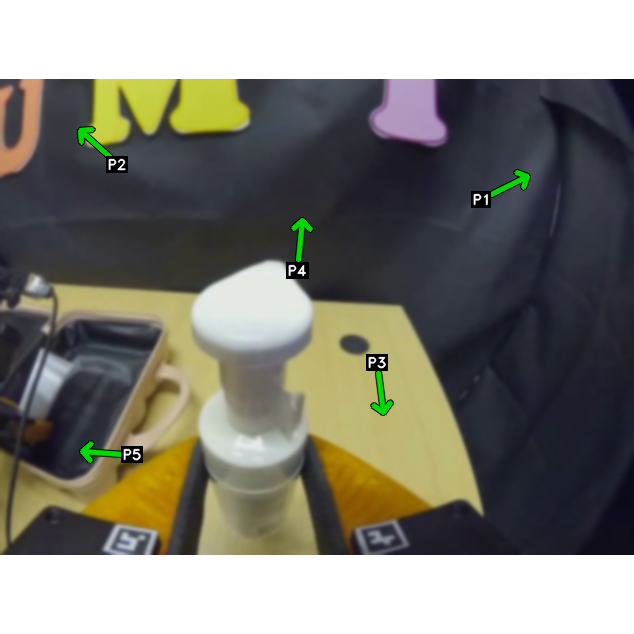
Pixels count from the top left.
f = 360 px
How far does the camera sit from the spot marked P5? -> 34.3 centimetres.
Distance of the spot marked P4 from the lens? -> 66.5 centimetres.
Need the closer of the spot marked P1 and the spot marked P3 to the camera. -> The spot marked P3.
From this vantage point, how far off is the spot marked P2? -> 50.5 centimetres.
